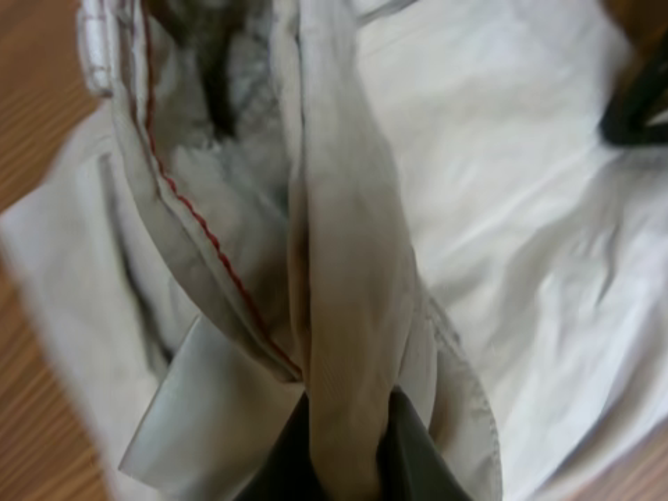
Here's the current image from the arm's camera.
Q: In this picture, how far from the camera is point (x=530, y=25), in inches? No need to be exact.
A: Roughly 9 inches.
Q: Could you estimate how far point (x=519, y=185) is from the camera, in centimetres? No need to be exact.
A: The camera is 24 centimetres from point (x=519, y=185).
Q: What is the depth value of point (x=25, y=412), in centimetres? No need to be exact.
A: The depth is 26 centimetres.
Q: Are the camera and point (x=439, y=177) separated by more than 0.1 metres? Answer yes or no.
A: Yes
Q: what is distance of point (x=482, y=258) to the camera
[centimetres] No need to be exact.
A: The camera is 24 centimetres from point (x=482, y=258).
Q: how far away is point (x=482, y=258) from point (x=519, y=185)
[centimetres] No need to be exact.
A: Roughly 4 centimetres in a straight line.
